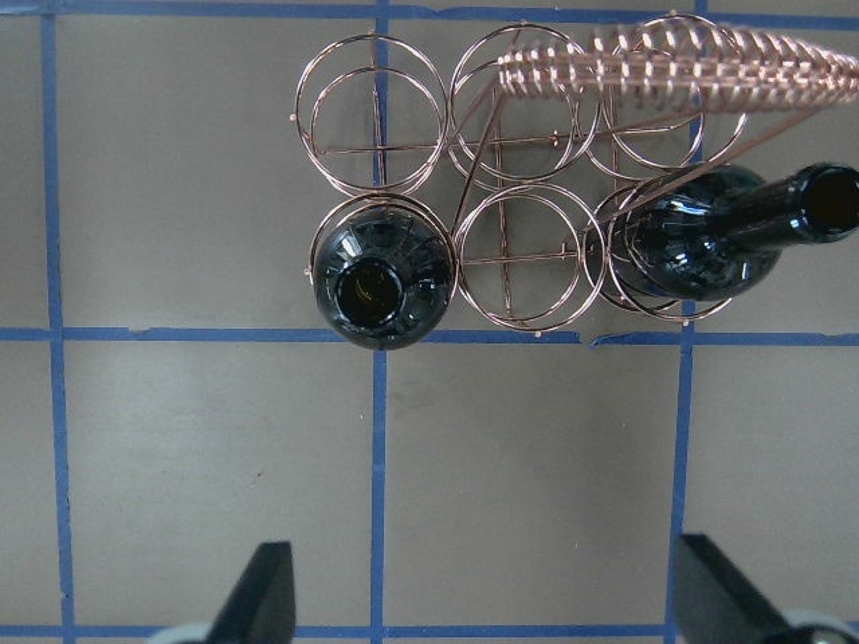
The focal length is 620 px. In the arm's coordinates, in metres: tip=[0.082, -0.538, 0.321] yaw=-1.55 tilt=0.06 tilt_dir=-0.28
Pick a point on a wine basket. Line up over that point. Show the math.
Wine basket: at (646, 65)
Going straight down, the gripper lands at: (442, 383)
Gap right in the image ≈ 0.039 m
Gap up in the image ≈ 0.118 m
Image right, in the arm's axes = (cos(yaw), sin(yaw)) = (cos(-1.55), sin(-1.55)) = (0.021, -1.000)
Image up, in the arm's axes = (-sin(yaw), cos(yaw)) = (1.000, 0.021)
Move = gap right × image right + gap up × image up = 0.039 × (0.021, -1.000) + 0.118 × (1.000, 0.021) = (0.119, -0.037) m
Target = tip + move = (0.082, -0.538) + (0.119, -0.037) = (0.201, -0.575) m
Distance to move = √(0.119² + (-0.037)²) = 0.125 m
Lined up before the move (within 0.02 m)? 0.125 ≥ 0.02, so no
